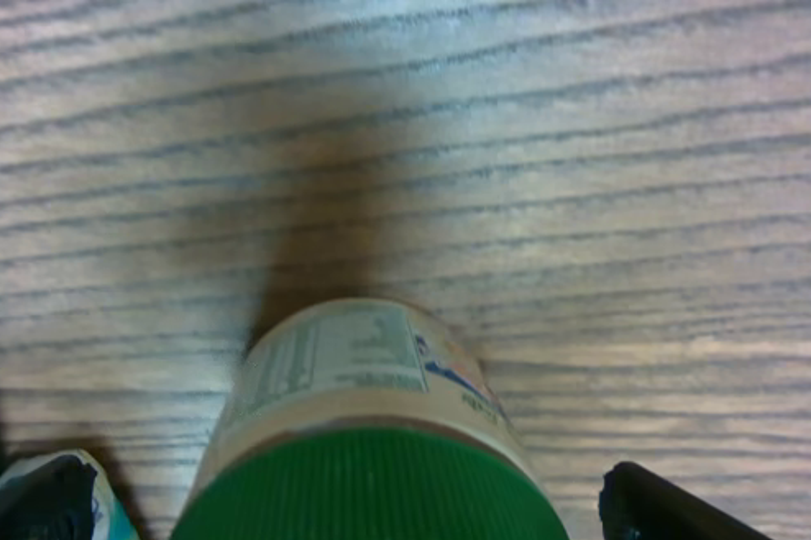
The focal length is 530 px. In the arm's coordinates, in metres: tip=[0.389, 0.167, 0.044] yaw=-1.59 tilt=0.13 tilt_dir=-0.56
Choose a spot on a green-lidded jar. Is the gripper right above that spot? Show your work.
Green-lidded jar: at (368, 493)
Where the gripper would land: (349, 365)
Offset right in the image ≈ 0.000 m
Offset up in the image ≈ 0.018 m, ignoring height (the point only appears below the landing spot because of the viewpoint)
Image right, in the arm's axes = (cos(yaw), sin(yaw)) = (cos(-1.59), sin(-1.59)) = (-0.019, -1.000)
Image up, in the arm's axes = (-sin(yaw), cos(yaw)) = (1.000, -0.019)
Move = offset right · image right + offset up · image up = 0.000 · (-0.019, -1.000) + 0.018 · (1.000, -0.019) = (0.018, 0.000) m
Goal = tip + move = (0.389, 0.167) + (0.018, 0.000) = (0.407, 0.167) m
Distance to move = √(0.018² + 0.000²) = 0.018 m
Lined up (within 0.02 m)? 0.018 < 0.02, so yes
